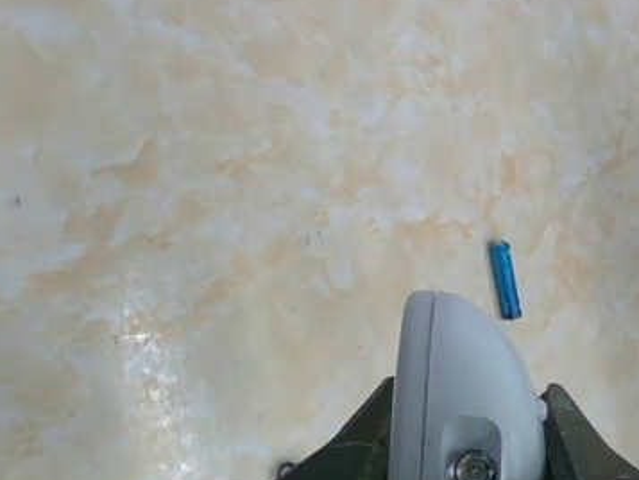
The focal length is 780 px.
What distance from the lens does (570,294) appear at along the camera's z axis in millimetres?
455

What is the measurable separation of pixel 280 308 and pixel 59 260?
0.294 ft

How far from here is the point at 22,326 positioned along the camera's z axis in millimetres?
283

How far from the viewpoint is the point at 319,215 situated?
358mm

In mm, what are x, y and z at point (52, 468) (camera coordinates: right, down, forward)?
(-90, 79, 281)

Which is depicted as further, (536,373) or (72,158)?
(536,373)

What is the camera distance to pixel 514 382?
0.324 feet

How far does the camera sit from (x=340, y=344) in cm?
35.5

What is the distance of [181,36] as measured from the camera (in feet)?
1.090

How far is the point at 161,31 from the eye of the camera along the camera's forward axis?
32.8 centimetres

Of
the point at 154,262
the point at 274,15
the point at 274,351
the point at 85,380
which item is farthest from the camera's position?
the point at 274,15

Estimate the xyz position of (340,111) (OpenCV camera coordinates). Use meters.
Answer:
(0.012, -0.059, 0.373)

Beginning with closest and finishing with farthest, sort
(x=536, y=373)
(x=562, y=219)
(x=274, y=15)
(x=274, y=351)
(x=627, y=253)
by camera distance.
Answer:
(x=274, y=351)
(x=274, y=15)
(x=536, y=373)
(x=562, y=219)
(x=627, y=253)

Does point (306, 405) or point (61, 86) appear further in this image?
point (306, 405)

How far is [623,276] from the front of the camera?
490mm

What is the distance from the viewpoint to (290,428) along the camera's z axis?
335 millimetres

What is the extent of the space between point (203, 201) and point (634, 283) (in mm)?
312

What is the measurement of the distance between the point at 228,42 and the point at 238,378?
0.140 meters

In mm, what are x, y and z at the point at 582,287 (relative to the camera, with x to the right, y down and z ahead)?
(164, 29, 464)

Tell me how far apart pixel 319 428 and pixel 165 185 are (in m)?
0.121

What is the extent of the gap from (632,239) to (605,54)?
0.415 ft

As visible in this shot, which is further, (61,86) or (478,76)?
(478,76)

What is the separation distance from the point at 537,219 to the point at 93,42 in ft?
0.837
